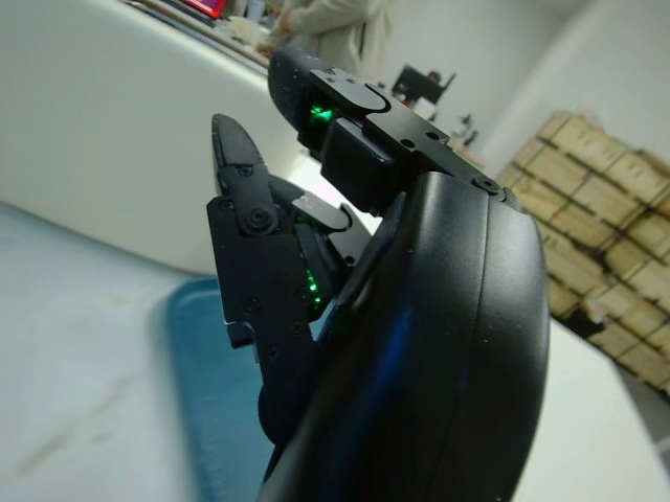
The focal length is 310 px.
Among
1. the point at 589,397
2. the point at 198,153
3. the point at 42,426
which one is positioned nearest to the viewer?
the point at 42,426

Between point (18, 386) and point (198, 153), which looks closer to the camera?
point (18, 386)

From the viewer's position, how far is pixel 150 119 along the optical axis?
0.20 m

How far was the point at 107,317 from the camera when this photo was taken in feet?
0.68

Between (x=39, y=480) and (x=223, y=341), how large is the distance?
0.12m

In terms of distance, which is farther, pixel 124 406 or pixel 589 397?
pixel 589 397

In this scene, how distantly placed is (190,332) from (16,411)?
0.10 m

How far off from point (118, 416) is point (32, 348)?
0.210ft

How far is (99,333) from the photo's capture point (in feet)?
0.65

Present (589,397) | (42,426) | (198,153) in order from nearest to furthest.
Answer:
(42,426) → (198,153) → (589,397)

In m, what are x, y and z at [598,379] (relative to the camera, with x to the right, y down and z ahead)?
(0.438, 0.213, 0.492)

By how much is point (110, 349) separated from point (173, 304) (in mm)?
49

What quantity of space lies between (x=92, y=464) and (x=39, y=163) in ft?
0.64

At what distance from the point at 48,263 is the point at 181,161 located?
119mm

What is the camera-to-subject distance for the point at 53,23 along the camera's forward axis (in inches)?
6.69

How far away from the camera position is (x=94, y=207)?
0.23 m

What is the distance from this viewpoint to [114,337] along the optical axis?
200mm

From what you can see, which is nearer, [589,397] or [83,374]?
[83,374]

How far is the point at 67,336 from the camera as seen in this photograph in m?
0.19

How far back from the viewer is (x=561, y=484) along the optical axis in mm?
281

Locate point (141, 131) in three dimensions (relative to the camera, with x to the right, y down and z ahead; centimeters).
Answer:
(-11.8, -7.4, 20.4)

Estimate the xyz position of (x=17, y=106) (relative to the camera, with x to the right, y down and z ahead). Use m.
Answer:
(-0.196, -0.089, 0.194)

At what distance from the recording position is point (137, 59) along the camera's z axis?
0.18 meters
